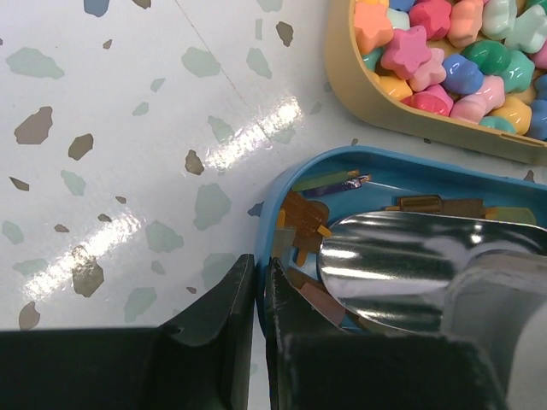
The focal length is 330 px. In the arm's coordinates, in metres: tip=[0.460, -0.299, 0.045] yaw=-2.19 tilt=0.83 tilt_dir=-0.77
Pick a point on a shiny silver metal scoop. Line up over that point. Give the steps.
Shiny silver metal scoop: at (388, 265)
Where the gripper would land: (260, 262)
Gap right in the image ≈ 0.069 m
Gap up in the image ≈ -0.006 m
Image right, in the arm's axes = (cos(yaw), sin(yaw)) = (cos(-2.19), sin(-2.19)) = (-0.580, -0.814)
Image up, in the arm's axes = (-sin(yaw), cos(yaw)) = (0.814, -0.580)
Move = gap right × image right + gap up × image up = 0.069 × (-0.580, -0.814) + (-0.006) × (0.814, -0.580) = (-0.045, -0.053) m
Goal = tip + move = (0.460, -0.299) + (-0.045, -0.053) = (0.415, -0.352) m
Length of the move = √((-0.045)² + (-0.053)²) = 0.070 m
Lined up before the move (within 0.02 m)? 0.070 ≥ 0.02, so no
